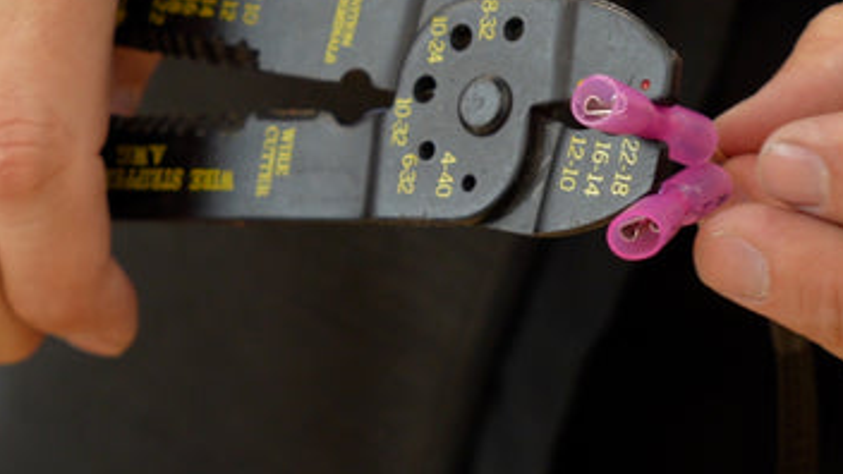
### What's the camera's distance to the wire stripper tool? Answer in inches. Round it.
Roughly 17 inches.

